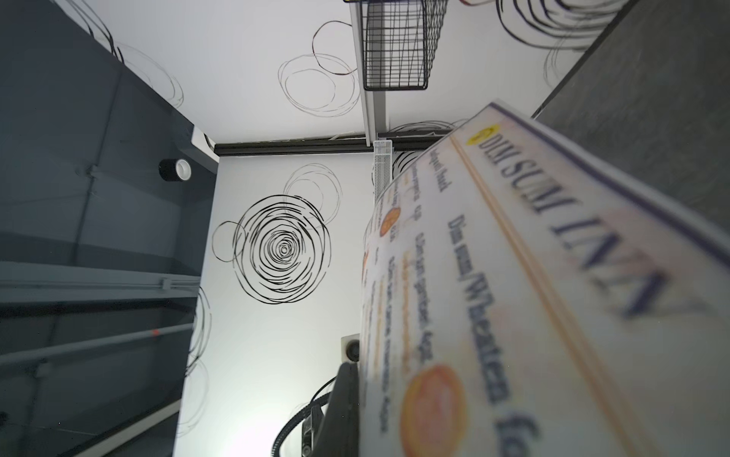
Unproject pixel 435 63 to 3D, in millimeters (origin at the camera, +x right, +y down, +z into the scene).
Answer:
(172, -336, 559)

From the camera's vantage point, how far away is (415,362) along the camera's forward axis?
0.218 feet

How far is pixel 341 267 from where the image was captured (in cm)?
75.2

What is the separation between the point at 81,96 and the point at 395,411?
3.115 metres

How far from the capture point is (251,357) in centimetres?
72.8

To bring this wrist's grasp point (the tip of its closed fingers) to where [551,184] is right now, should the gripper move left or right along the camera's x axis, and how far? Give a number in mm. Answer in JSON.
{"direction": "right", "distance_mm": 49}

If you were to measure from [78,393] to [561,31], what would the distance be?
3297mm

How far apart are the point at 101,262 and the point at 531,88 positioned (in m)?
3.132

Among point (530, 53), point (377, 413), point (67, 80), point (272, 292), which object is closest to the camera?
point (377, 413)

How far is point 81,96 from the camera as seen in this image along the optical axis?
2019mm

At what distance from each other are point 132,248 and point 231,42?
276.0cm

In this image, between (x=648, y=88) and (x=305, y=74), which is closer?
(x=648, y=88)

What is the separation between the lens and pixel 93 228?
2.137 meters

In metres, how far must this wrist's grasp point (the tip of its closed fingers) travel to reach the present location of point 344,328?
0.653

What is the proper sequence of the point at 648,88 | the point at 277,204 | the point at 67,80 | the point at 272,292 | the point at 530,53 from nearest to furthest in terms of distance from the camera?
the point at 648,88, the point at 530,53, the point at 272,292, the point at 277,204, the point at 67,80

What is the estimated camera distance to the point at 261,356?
726 millimetres

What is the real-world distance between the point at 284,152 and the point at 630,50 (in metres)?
0.785

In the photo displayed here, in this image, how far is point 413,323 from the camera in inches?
2.93

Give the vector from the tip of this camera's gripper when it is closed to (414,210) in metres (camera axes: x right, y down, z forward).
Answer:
(0.023, -0.057, 0.011)

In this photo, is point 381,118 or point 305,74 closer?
point 305,74

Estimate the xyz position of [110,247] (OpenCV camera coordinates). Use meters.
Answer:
(-2.196, 0.162, 2.265)

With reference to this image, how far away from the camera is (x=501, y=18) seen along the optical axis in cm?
46.4

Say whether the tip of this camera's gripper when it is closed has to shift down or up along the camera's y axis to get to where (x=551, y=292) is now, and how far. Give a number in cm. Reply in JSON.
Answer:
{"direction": "up", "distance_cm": 3.8}

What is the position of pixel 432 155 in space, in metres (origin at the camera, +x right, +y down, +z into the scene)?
(0.036, -0.032, 0.123)

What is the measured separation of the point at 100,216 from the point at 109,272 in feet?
1.685

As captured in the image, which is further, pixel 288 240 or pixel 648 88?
pixel 288 240

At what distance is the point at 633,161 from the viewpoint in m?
0.373
